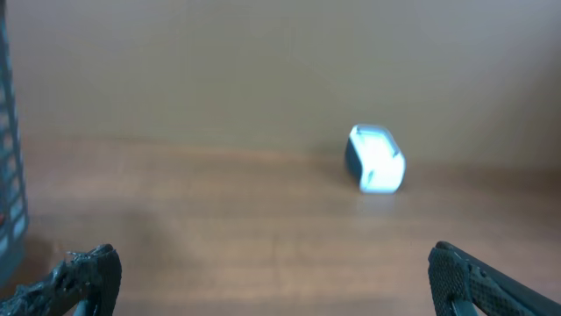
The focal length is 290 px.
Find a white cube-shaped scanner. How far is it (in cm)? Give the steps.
Location: (374, 161)
Opposite edges: (345, 159), (404, 159)
Span in pixels = 404 − 345 = 59 px
Actual span ≈ 11.4 cm
Distance from the camera = focal length × actual span / span in pixels = 290 × 11.4 / 59 = 56.0 cm
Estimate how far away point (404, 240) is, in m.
0.434
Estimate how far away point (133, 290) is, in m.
0.299
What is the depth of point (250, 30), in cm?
53.4
